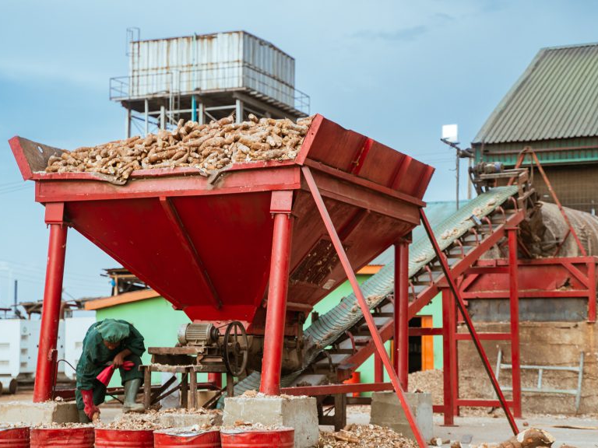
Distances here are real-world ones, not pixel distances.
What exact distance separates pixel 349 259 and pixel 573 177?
18051 millimetres

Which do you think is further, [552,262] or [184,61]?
[184,61]

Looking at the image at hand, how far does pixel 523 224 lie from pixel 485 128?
12.0m

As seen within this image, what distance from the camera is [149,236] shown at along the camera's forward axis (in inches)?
408

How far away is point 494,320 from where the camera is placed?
18.8 metres

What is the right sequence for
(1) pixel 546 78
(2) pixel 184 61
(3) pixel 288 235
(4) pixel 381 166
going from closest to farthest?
(3) pixel 288 235 → (4) pixel 381 166 → (1) pixel 546 78 → (2) pixel 184 61

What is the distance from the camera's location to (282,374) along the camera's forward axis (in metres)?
11.6

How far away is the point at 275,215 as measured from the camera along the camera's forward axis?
9139 mm

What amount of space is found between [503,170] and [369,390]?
9.53 metres

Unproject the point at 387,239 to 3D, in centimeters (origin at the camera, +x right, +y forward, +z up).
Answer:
(119, 1199, -20)

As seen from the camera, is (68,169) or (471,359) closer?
(68,169)

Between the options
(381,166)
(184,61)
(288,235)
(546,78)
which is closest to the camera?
(288,235)

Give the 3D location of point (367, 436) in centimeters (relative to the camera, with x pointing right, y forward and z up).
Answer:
(75, 985, -235)

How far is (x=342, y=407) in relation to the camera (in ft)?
40.0

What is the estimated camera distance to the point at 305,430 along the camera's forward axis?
28.7 ft

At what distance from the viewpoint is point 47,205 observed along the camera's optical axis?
33.7 ft

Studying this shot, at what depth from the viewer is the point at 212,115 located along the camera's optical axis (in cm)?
5282

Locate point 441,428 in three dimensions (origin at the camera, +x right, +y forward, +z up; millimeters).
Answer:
(2317, 14489, -3327)

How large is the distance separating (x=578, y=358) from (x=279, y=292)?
1073cm

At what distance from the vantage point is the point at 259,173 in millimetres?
9271

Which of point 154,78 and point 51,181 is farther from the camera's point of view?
point 154,78

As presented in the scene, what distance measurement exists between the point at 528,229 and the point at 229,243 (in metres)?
9.83

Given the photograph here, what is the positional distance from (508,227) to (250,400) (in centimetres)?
947
